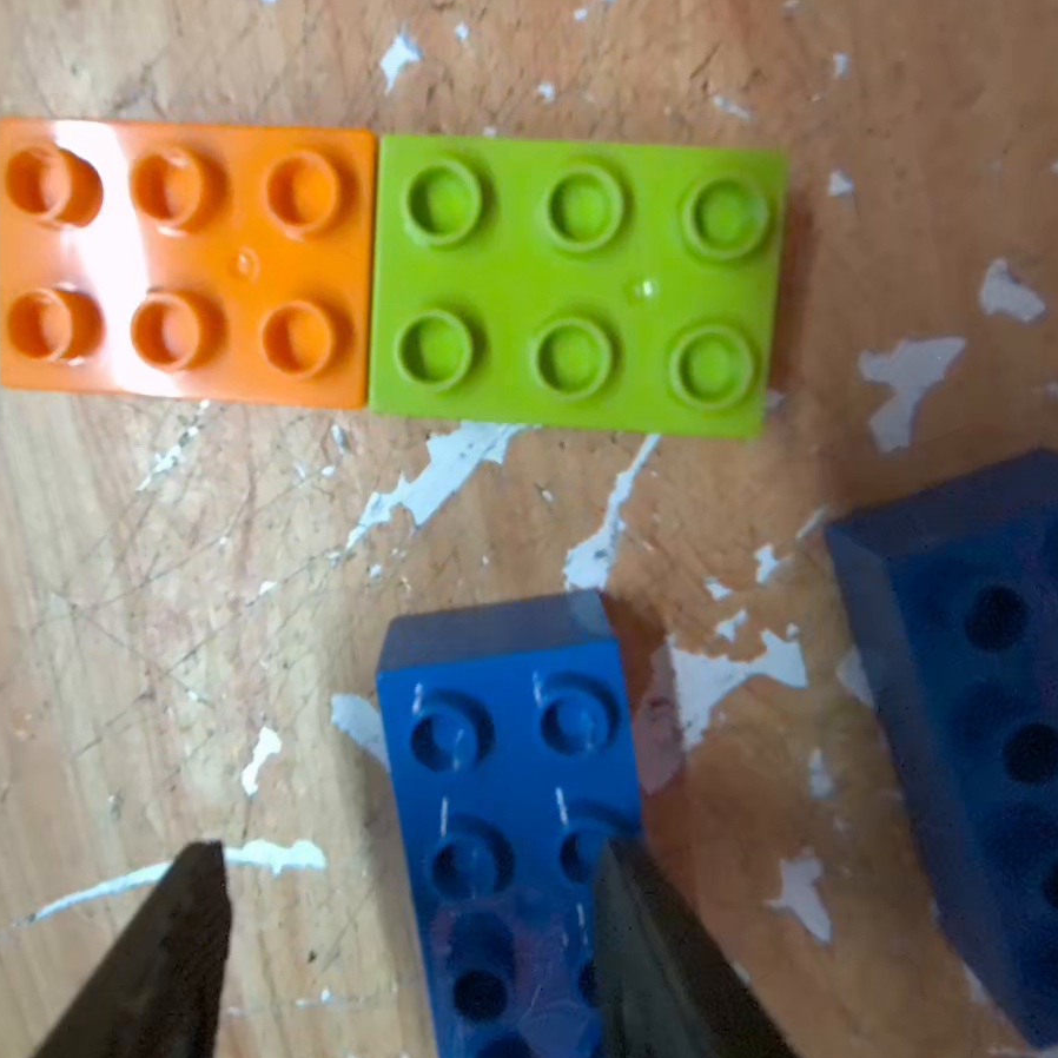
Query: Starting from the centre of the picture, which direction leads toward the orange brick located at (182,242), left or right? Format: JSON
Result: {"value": "left"}
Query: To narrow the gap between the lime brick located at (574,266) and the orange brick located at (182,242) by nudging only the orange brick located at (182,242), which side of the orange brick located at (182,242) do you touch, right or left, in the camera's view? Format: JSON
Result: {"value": "left"}
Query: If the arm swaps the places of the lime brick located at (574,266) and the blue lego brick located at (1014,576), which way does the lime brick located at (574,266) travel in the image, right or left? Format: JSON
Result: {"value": "right"}
